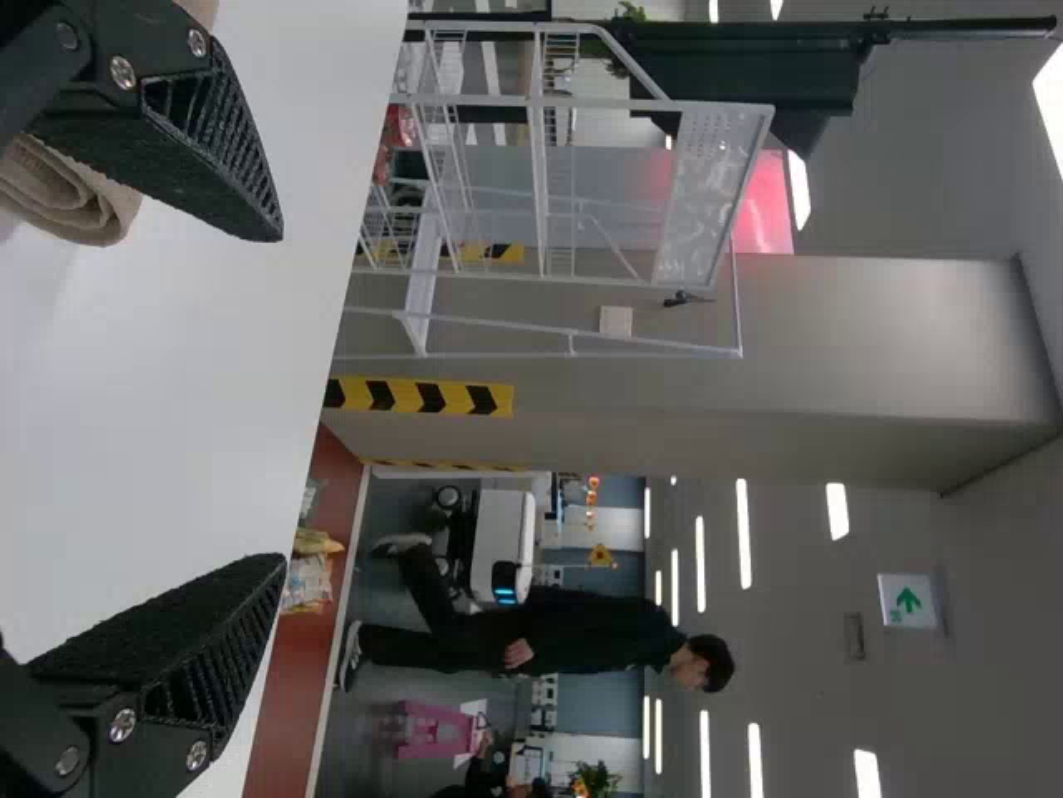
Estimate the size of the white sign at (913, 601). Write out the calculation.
Actual span: about 23.9 cm
Edges: (881, 601), (935, 601)
Span in the image = 935 - 881 = 54 px
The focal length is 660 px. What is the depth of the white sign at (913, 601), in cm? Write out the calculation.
Depth = focal length * actual span / span in the image = 660 * 23.9 / 54 = 292.1 cm
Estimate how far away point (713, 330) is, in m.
2.43
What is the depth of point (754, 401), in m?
2.30
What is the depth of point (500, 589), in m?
4.49
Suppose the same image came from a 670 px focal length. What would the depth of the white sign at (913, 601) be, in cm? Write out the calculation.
Depth = focal length * actual span / span in the image = 670 * 23.9 / 54 = 296.5 cm
